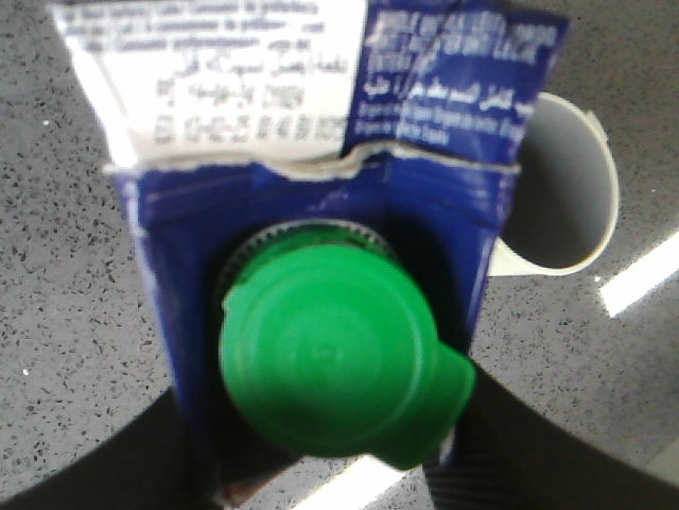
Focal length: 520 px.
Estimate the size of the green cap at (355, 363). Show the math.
Real size ≈ 3.9 cm
Opposite edges: (233, 287), (453, 425)
Size in the image = √((453 − 233)² + (425 − 287)²) = 260 px
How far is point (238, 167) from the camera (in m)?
0.072
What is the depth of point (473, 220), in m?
0.079
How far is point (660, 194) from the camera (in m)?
0.386
